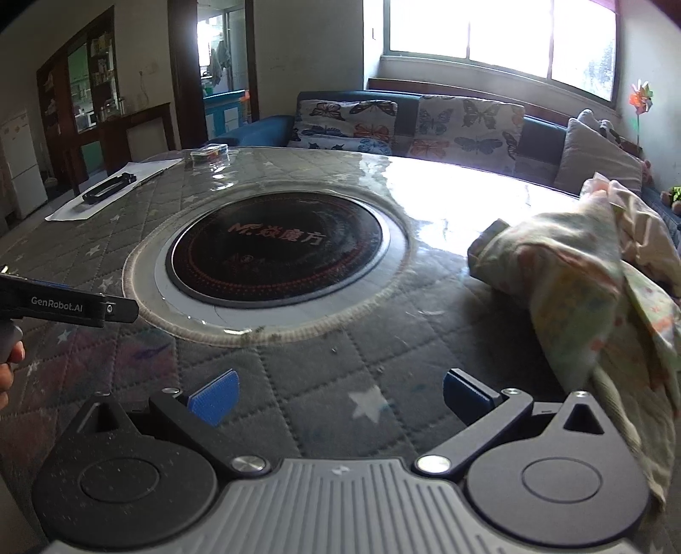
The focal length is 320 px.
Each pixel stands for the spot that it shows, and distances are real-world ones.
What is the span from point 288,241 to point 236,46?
4462 millimetres

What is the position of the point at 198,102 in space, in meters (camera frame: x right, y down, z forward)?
(-1.280, -1.730, 2.251)

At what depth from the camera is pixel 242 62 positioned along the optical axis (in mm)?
3218

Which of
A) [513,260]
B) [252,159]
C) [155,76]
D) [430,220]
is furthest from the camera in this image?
[155,76]

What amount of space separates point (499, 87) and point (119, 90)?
3.473m

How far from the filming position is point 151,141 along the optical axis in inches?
92.68

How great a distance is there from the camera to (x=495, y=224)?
0.827 feet

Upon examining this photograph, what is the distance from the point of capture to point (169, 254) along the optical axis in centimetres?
30.5

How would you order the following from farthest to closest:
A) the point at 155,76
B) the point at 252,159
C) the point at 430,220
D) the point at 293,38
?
the point at 155,76
the point at 293,38
the point at 252,159
the point at 430,220

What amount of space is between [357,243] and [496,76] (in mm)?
2504

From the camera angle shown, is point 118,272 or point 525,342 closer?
point 525,342

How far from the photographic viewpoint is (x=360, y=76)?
5.463 ft

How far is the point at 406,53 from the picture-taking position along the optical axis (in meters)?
1.992

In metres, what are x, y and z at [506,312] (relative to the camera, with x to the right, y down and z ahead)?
(0.131, 0.013, 0.227)

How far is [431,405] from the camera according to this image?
169mm

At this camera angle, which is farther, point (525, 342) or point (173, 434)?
point (525, 342)

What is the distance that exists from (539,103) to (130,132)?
3.670 meters

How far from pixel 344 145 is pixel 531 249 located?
1.605m

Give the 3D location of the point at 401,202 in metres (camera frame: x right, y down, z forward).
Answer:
(0.077, -0.119, 0.386)

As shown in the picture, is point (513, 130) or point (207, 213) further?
point (513, 130)

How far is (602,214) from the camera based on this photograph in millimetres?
189

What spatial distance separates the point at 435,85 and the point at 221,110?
2366mm

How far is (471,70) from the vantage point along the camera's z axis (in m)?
1.830
